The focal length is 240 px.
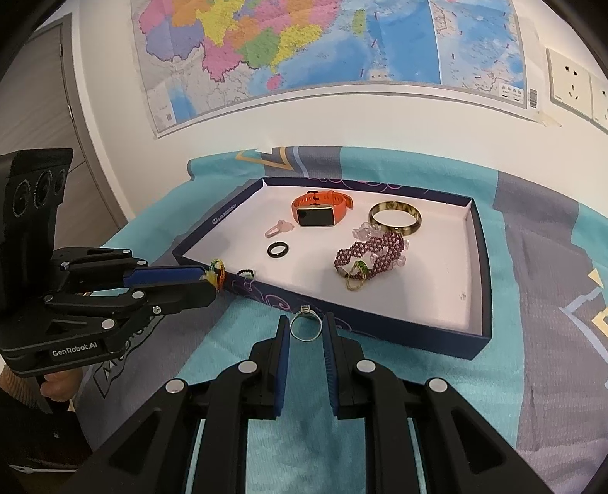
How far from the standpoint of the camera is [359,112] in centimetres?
32.4

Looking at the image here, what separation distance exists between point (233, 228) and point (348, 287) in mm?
172

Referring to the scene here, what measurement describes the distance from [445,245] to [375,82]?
0.256 m

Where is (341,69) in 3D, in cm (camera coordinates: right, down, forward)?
(5.7, -27.6, 28.8)

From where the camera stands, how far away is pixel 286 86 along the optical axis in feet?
1.139

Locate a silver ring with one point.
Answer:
[305, 329]

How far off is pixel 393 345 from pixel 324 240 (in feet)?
0.436

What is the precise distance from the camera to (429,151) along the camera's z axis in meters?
0.303

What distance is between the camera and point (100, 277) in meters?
0.120

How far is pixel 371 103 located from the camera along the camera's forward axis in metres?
0.305

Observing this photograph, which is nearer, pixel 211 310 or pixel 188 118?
pixel 211 310

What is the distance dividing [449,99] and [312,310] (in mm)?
331

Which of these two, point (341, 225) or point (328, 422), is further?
point (341, 225)

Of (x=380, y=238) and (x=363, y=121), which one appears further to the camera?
(x=363, y=121)

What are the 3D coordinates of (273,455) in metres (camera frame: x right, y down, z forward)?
(-0.019, 0.124, 0.100)

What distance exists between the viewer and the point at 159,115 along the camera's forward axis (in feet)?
1.780

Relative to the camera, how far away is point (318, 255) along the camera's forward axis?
232 millimetres

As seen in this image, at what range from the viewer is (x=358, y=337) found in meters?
0.158
